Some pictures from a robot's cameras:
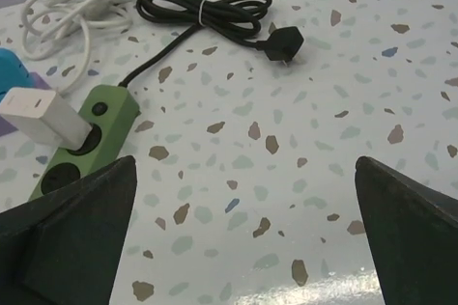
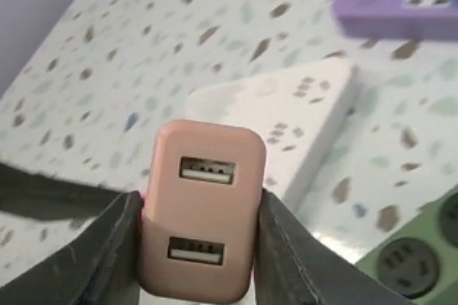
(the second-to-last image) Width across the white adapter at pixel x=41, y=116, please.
about 3.0 in
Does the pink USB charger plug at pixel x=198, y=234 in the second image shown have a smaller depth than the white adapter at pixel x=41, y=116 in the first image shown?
yes
